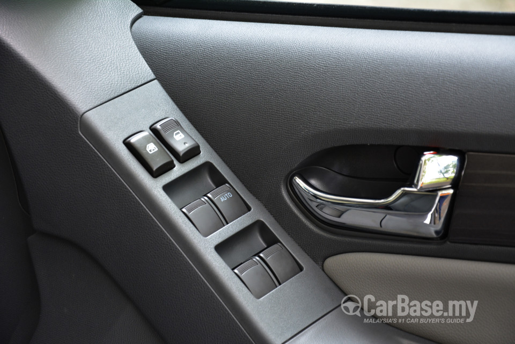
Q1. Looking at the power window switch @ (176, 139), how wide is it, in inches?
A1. Roughly 0.7 in.

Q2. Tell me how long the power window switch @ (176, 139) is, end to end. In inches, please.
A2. I make the power window switch @ (176, 139) about 1.4 in.

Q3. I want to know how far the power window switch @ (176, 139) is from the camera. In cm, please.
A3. Maybe 56.0 cm.

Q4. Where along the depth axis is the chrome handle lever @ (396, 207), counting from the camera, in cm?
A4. I'd estimate 56.1 cm.

